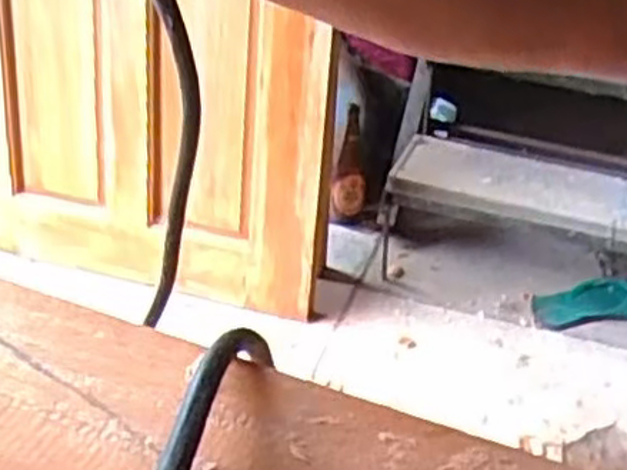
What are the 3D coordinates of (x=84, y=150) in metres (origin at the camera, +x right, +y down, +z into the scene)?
(-0.371, -0.138, 1.527)

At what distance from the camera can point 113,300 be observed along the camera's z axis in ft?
5.518

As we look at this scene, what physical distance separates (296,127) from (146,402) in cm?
123.9

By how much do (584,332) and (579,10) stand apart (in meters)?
1.390

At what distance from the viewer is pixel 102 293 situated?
1.672 m

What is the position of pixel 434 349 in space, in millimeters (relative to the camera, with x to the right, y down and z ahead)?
(215, 201, 1609)

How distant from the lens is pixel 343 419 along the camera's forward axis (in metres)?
0.263

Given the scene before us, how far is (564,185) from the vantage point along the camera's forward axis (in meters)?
1.688

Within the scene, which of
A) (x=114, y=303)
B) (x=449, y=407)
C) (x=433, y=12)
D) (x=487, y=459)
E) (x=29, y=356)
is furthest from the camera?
(x=114, y=303)

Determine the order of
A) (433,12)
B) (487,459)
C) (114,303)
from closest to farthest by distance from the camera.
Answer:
(487,459)
(433,12)
(114,303)

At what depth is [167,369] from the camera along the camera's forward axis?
0.276 meters

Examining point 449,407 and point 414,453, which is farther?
point 449,407

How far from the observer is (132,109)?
56.79 inches

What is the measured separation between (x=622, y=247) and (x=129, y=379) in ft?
4.703

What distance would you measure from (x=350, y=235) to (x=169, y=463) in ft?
5.270

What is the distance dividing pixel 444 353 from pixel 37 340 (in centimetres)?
136.6

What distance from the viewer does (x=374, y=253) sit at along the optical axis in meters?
1.805

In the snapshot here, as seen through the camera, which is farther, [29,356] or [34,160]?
[34,160]

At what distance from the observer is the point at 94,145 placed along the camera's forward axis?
4.963 feet

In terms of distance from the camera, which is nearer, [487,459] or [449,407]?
[487,459]

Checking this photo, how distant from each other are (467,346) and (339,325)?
0.231 m

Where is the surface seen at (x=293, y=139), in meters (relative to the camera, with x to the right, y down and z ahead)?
(-0.031, -0.156, 1.498)

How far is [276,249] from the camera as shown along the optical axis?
160.5 centimetres
